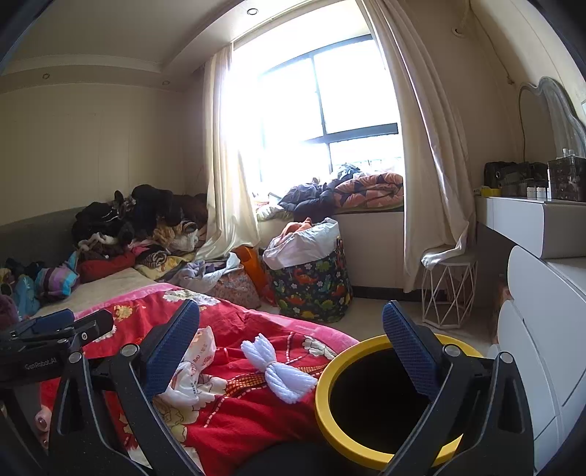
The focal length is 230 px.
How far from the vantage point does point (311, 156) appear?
238.8 centimetres

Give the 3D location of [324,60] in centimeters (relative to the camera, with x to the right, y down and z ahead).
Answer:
(39.2, -214.5, 202.6)

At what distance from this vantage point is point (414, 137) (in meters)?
1.072

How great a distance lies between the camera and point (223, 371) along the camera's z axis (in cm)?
33.6

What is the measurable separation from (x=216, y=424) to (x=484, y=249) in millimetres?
1502

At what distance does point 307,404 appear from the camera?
27.3 centimetres

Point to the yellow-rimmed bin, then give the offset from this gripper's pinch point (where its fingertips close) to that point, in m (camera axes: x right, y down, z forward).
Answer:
(381, 399), offset (0.182, 0.289, 0.218)

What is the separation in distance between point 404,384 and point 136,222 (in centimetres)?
197.7

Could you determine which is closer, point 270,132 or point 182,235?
point 182,235

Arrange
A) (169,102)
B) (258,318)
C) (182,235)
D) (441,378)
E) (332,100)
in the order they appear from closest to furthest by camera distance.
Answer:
(441,378) < (258,318) < (182,235) < (332,100) < (169,102)

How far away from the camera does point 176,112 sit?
2.493m

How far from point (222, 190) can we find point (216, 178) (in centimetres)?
14.0

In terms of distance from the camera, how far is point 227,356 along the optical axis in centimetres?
38.1

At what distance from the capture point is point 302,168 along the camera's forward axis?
8.109 ft

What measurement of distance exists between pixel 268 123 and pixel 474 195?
250.3 centimetres

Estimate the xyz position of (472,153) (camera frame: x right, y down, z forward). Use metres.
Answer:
(1.126, -0.537, 0.983)

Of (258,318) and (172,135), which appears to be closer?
(258,318)

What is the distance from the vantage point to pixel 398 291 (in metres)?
1.449
